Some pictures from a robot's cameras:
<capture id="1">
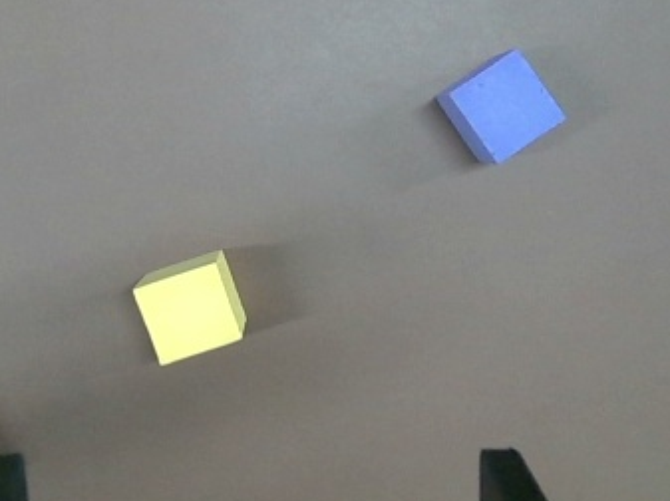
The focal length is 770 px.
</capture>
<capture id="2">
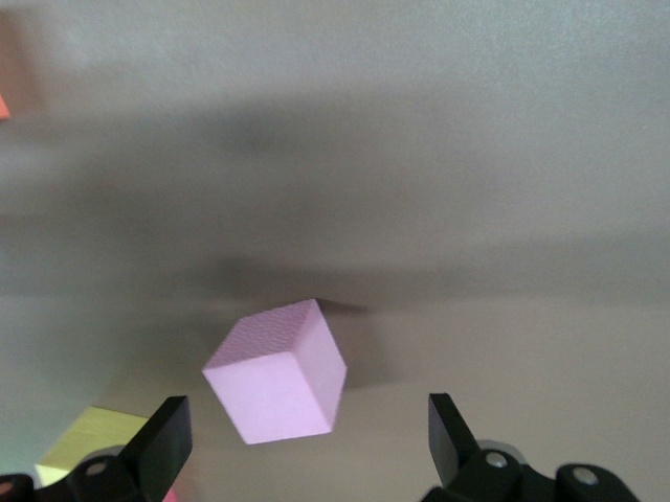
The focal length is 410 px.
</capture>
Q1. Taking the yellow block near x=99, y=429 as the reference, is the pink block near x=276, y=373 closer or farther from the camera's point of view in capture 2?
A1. Closer.

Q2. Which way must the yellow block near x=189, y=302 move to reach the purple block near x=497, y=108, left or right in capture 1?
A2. Right.

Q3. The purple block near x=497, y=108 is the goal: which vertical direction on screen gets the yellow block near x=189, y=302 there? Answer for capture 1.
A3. Up.

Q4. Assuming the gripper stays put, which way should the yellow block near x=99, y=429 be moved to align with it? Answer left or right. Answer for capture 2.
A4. Right.

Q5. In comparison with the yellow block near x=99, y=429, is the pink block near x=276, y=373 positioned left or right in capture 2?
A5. Right.

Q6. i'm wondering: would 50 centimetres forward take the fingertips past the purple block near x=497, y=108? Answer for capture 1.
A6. Yes.

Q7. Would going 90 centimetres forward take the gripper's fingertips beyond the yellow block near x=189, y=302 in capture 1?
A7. Yes.

